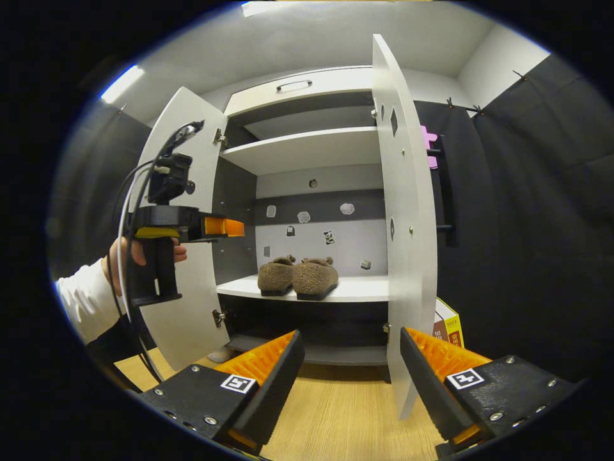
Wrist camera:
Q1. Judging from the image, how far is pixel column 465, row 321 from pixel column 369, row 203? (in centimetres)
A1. 73.9 centimetres

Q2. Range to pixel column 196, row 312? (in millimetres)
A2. 437 millimetres

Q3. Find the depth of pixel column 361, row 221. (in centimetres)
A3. 70.6 centimetres

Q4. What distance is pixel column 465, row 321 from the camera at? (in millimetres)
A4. 607 millimetres

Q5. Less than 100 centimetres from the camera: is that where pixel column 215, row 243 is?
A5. yep

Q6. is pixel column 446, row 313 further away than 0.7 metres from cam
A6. nope

